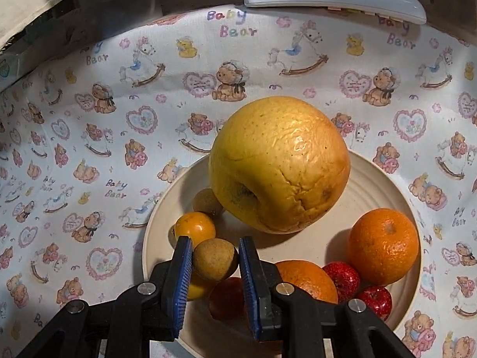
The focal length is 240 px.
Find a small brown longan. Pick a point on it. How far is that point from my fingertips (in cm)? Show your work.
Where the fingertips would meet: at (217, 247), depth ≈ 12.9 cm
Small brown longan: at (215, 260), depth ≈ 11.6 cm
Ahead = object depth − fingertip depth = 11.6 − 12.9 = -1.3 cm
Right of the fingertips ≈ -0.1 cm
Down from the fingertips ≈ 0.3 cm
Distance = √(ahead² + right² + down²) = √((-1.3)² + (-0.1)² + 0.3²) = 1.3 cm
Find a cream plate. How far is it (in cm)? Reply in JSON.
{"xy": [375, 175], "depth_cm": 16.5}
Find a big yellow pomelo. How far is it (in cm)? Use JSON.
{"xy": [279, 163], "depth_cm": 11.5}
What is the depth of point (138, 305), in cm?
6.9
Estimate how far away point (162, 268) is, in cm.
9.4
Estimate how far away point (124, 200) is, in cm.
22.9
